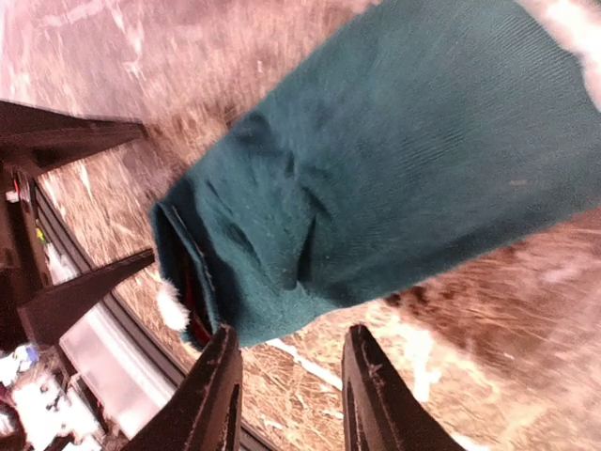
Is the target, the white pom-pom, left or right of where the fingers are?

Hmm, left.

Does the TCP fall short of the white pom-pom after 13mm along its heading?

Yep.

